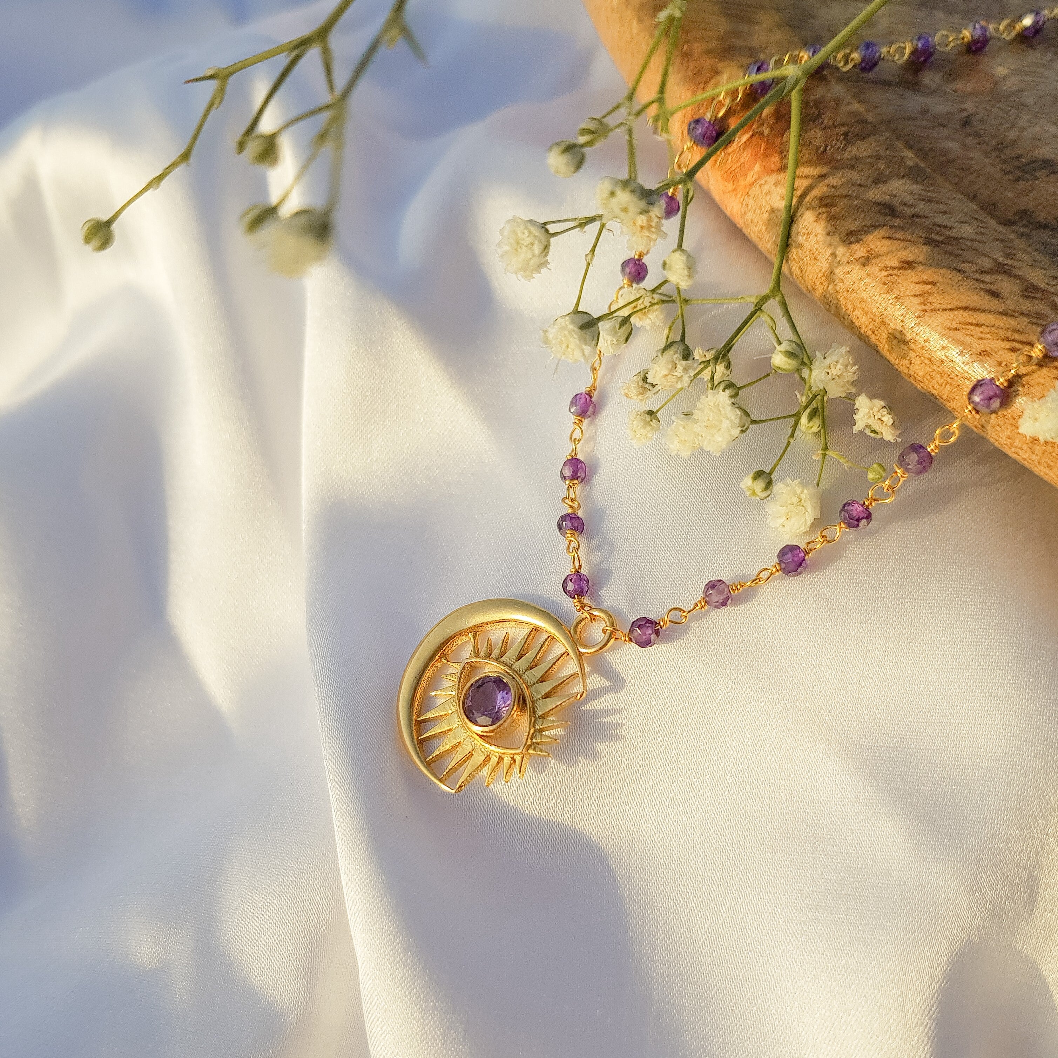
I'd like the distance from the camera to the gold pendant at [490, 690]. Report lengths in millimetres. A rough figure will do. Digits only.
156
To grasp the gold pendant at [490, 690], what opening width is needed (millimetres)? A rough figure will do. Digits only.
18
